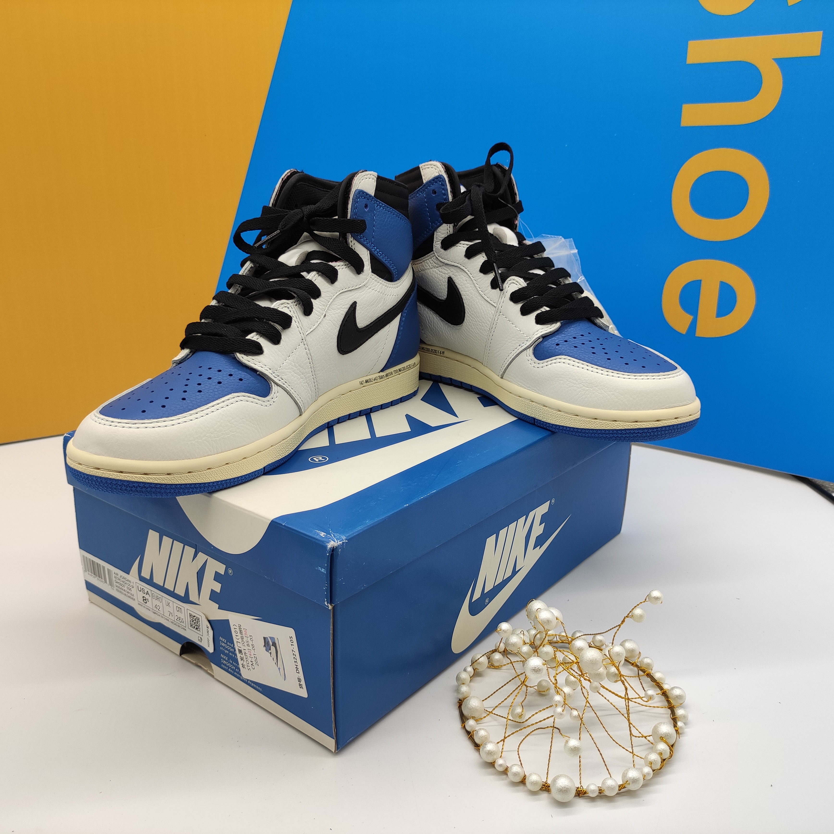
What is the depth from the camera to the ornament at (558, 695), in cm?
44.4
